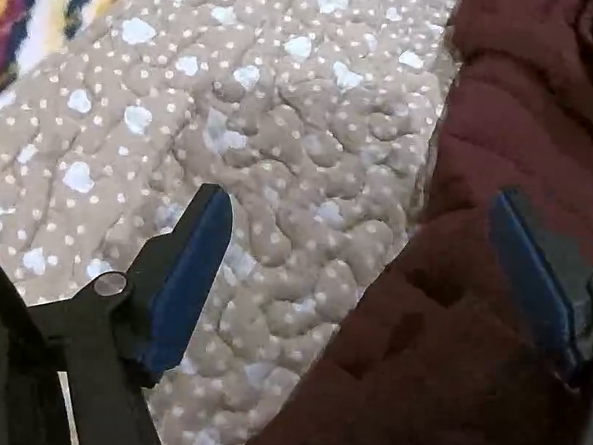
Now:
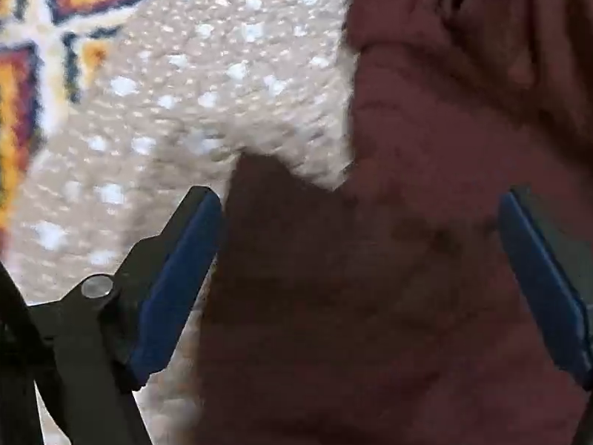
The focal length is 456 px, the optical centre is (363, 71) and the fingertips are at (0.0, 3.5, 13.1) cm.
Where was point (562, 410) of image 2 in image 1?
out of view
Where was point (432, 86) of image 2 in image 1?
[549, 124]
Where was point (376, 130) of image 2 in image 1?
[465, 169]
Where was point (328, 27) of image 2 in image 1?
[430, 17]
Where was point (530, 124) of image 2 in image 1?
out of view
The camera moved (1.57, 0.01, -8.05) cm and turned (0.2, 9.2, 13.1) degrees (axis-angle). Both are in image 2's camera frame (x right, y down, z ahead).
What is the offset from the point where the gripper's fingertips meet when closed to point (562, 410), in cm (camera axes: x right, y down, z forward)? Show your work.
Match in image 1: out of view, so can't triangulate
Depth by eye ≈ 18.2 cm
Right of the camera ≈ 11.0 cm
Down from the camera ≈ 18.7 cm
Offset = (right, down, depth) − fingertips = (11.0, 18.7, 18.2) − (0.0, 3.5, 13.1) = (11.0, 15.2, 5.1) cm
Would the fingertips close on that exact spot? no
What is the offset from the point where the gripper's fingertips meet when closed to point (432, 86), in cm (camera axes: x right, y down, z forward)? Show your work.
Match in image 1: (549, 124)
Lens distortion: too large to triangulate
Depth by eye ≈ 29.6 cm
Right of the camera = (x − centre x) × depth ÷ focal length = (432 − 363) × 29.6 ÷ 456 = 4.5 cm
Down from the camera = (y − centre y) × depth ÷ focal length = (86 − 71) × 29.6 ÷ 456 = 1.0 cm
Offset = (right, down, depth) − fingertips = (4.5, 1.0, 29.6) − (0.0, 3.5, 13.1) = (4.5, -2.5, 16.5) cm
Would the fingertips close on that exact spot? no
